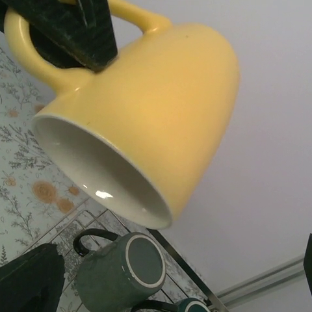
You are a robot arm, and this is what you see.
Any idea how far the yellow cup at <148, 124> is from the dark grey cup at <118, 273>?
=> 28.0 centimeters.
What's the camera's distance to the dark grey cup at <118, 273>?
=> 33.8 centimeters.
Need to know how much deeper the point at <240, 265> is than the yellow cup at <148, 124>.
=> 47.6 centimeters.
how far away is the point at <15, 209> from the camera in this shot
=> 41.0 centimeters.
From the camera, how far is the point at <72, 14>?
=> 11.5 centimeters.
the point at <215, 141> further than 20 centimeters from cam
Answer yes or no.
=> No.
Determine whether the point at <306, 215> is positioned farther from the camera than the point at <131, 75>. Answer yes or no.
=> Yes.
